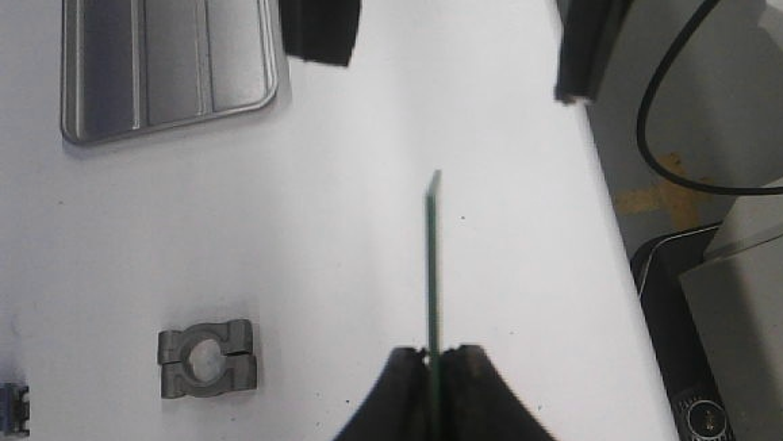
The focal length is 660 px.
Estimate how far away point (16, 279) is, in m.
0.412
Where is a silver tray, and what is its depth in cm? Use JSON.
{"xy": [169, 30], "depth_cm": 44.7}
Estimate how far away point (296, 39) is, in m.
0.136
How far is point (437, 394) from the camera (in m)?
0.110
